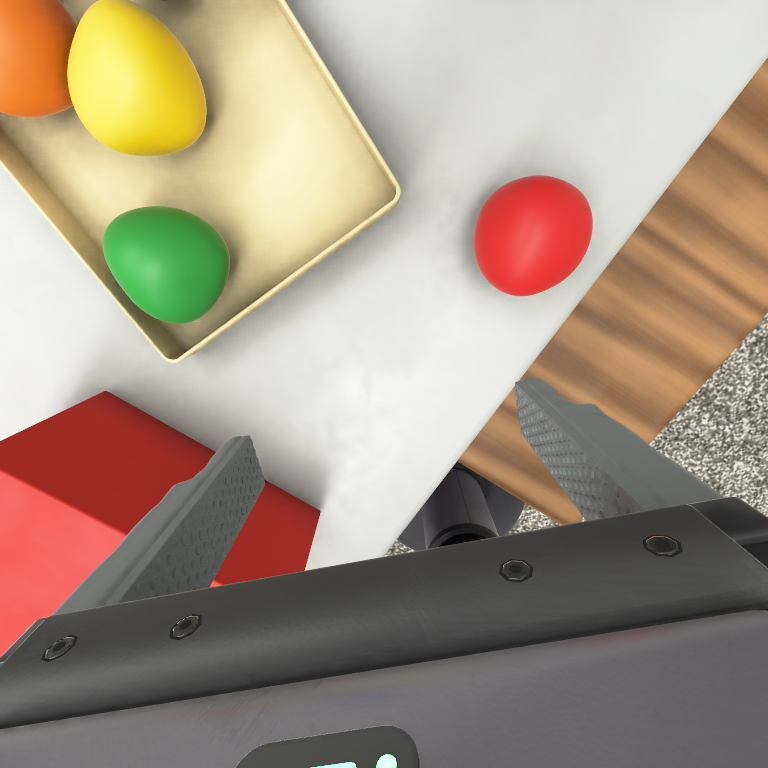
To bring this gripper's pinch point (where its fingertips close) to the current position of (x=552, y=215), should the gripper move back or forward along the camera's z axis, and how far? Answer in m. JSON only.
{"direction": "forward", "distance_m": 0.083}

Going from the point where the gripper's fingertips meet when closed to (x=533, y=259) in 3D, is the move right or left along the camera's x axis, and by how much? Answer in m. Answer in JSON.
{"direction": "right", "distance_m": 0.093}

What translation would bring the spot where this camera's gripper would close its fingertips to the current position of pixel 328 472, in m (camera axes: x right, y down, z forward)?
(-0.052, 0.060, 0.220)

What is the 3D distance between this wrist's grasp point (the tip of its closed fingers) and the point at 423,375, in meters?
0.20

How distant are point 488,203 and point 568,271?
71 millimetres

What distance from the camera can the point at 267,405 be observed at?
387mm

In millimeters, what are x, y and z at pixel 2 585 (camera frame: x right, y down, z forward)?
(-250, 132, 288)

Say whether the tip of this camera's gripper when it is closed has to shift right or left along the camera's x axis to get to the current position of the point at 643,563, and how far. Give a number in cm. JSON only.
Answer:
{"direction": "right", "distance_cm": 3.5}

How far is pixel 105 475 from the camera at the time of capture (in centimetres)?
30.5

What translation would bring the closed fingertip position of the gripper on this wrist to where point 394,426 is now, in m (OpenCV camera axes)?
(0.009, 0.016, 0.206)

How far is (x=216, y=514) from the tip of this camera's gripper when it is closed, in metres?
0.07

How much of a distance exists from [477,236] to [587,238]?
71mm

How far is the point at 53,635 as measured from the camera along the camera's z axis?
0.07m

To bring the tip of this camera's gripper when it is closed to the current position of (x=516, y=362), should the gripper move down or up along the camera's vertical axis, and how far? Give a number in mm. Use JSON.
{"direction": "up", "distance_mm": 39}

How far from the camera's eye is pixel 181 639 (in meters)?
0.07

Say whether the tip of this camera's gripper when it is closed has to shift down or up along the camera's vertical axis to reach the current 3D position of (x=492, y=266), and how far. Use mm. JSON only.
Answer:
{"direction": "up", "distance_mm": 100}

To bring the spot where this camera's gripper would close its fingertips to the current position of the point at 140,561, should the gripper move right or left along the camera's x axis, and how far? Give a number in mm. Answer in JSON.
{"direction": "left", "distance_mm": 61}

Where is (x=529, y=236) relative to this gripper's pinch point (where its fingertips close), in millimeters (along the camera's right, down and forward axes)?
(89, -112, 86)

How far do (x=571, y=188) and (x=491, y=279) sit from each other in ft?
0.24

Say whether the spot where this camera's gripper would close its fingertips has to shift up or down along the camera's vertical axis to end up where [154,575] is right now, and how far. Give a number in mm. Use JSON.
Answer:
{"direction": "down", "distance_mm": 26}
